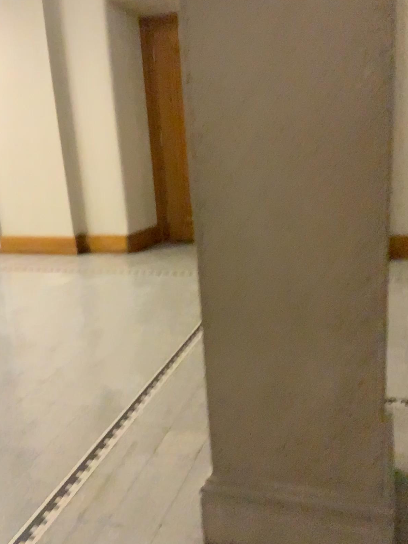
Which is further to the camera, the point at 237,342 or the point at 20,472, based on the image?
the point at 20,472

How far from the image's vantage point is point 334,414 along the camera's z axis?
1.59m

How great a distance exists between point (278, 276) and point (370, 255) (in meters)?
0.26

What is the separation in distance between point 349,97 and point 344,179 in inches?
8.1

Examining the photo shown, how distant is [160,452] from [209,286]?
1.17m

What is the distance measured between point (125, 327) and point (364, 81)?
9.92ft

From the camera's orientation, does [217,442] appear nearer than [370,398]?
No

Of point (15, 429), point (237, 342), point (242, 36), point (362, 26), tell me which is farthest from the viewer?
point (15, 429)

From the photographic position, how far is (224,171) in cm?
150

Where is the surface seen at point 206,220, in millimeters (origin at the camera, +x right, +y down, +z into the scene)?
(8, -149, 1564)

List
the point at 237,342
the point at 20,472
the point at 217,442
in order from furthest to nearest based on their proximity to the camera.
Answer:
the point at 20,472 > the point at 217,442 > the point at 237,342

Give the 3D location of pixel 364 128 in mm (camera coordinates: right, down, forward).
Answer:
(409, -365, 1367)

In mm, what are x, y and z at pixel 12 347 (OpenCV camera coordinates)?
(-1319, 522, 3788)

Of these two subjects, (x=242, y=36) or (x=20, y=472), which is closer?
(x=242, y=36)

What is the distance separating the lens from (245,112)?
1.44 m

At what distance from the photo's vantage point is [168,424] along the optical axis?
2.69 meters

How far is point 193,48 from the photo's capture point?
1429 millimetres

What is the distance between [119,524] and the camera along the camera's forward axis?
204cm

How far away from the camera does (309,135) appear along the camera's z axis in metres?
1.41

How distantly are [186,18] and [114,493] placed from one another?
177 centimetres

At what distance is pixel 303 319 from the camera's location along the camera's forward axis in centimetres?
155

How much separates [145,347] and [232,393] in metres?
2.02

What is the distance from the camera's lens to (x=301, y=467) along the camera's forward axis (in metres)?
1.68
